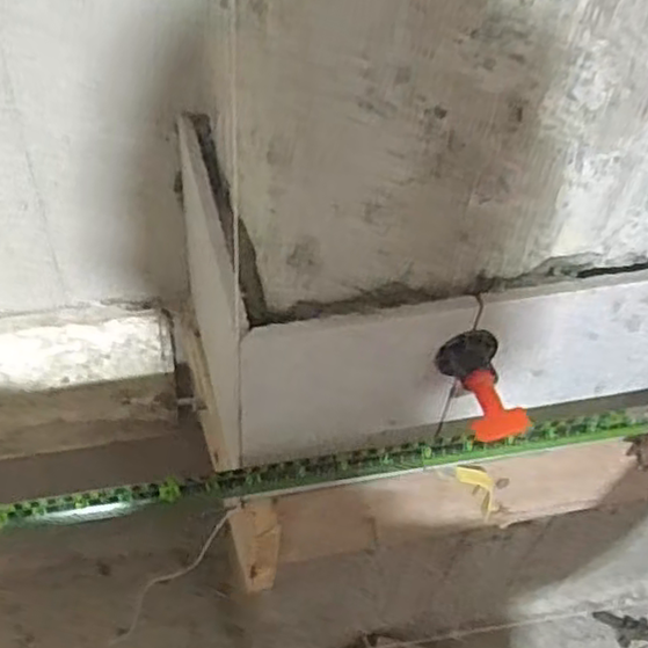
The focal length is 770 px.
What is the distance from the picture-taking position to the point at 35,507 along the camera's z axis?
0.417m

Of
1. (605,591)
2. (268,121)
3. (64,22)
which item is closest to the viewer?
(268,121)

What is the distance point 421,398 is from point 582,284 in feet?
0.326

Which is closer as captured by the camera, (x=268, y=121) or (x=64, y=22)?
(x=268, y=121)

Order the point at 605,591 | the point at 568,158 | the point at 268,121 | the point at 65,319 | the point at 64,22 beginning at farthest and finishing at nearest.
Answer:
the point at 605,591 > the point at 65,319 > the point at 64,22 > the point at 568,158 > the point at 268,121

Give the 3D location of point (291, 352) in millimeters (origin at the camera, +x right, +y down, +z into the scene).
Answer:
(-18, 17, 400)

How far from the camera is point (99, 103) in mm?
499

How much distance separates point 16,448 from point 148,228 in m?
0.259

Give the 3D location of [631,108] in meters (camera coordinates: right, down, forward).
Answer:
(0.129, -0.087, 0.382)

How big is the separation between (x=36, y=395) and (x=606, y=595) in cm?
63.7

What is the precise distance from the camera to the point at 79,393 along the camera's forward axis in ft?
2.086

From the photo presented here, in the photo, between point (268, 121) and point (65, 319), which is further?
point (65, 319)

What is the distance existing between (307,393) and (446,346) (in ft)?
0.252

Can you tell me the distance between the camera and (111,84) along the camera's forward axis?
0.494 meters

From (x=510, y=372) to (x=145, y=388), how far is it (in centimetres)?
31.9

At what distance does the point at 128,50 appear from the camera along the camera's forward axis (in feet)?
1.586

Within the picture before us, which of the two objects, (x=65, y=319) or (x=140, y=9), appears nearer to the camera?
(x=140, y=9)

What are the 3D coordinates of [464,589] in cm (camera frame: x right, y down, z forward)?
(13.4, 25.6, 72.5)

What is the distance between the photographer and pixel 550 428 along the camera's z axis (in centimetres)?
47.9

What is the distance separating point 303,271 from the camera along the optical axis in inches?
15.70

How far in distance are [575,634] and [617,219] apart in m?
0.562

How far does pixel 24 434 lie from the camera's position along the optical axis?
0.655m

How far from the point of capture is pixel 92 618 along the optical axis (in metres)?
0.825
